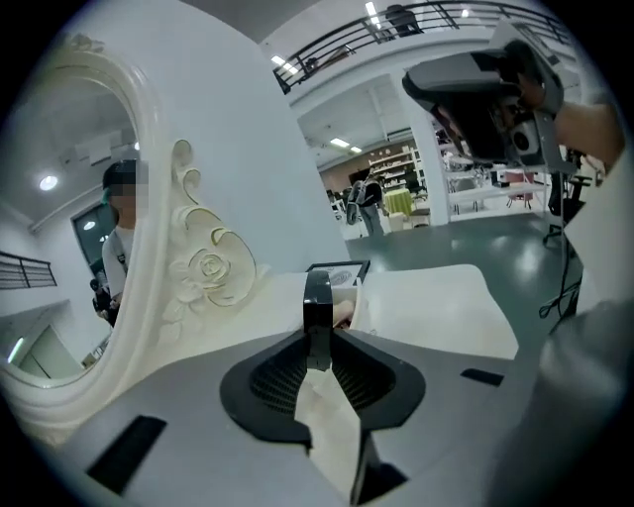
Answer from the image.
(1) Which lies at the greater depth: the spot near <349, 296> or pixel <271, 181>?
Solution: pixel <271, 181>
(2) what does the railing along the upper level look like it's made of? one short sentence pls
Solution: The upper railing looks like it's made of dark metal.
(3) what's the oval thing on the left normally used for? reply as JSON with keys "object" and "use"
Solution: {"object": "mirror", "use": "looking at your own reflection"}
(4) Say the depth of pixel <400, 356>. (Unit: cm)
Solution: 6.0
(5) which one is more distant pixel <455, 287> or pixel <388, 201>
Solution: pixel <388, 201>
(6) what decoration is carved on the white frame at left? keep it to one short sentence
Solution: It has a carved rose with leaves and curling scrolls.
